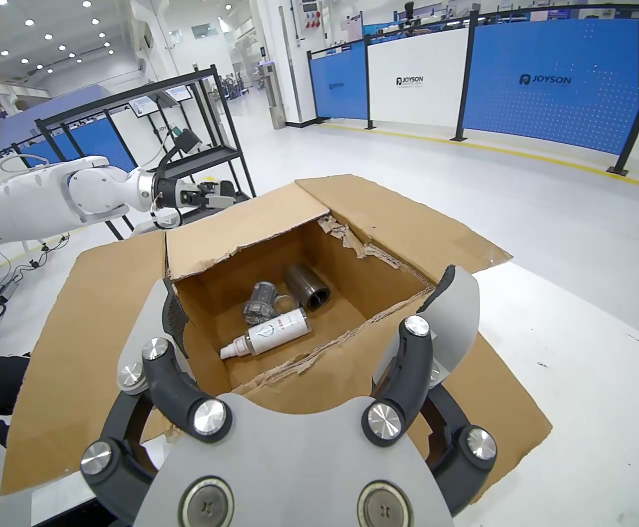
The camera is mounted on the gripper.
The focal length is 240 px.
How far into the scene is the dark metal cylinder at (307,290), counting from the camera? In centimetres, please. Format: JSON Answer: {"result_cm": 37.4}
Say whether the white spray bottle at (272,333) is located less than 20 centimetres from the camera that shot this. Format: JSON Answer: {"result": false}
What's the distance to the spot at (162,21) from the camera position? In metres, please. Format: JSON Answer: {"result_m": 3.757}
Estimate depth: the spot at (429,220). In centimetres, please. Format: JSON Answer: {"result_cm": 28.9}
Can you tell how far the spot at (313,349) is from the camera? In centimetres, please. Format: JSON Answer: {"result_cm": 34.4}
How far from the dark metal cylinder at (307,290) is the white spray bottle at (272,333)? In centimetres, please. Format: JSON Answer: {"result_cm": 8.1}
